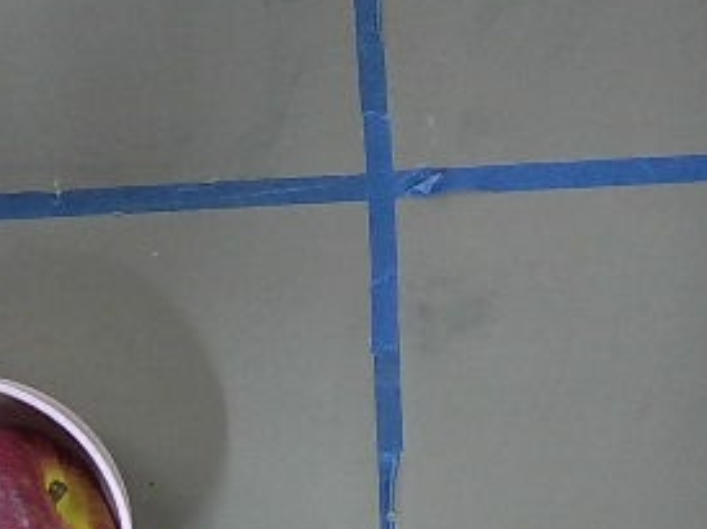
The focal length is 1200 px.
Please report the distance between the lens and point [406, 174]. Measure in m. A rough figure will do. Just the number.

0.44

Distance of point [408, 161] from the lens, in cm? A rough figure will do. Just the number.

44

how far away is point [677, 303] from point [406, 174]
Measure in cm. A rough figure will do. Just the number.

11

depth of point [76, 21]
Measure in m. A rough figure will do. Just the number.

0.44

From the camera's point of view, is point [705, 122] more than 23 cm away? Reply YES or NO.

YES

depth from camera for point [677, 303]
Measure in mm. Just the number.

446

